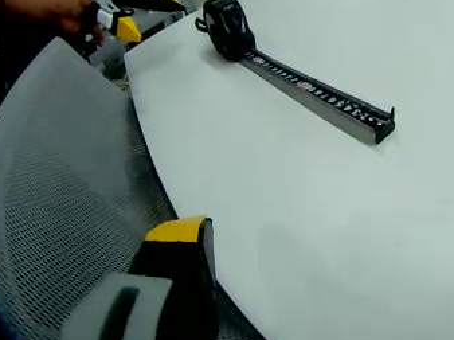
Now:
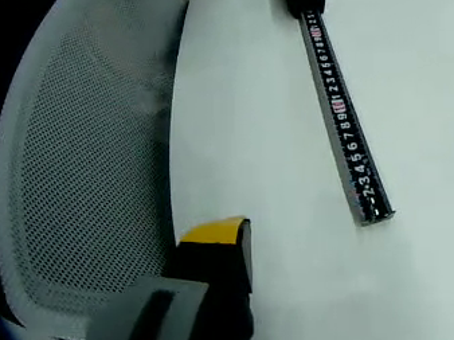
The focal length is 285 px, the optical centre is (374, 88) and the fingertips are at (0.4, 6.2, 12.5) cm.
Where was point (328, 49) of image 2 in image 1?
[274, 63]
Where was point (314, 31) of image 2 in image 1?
[257, 60]
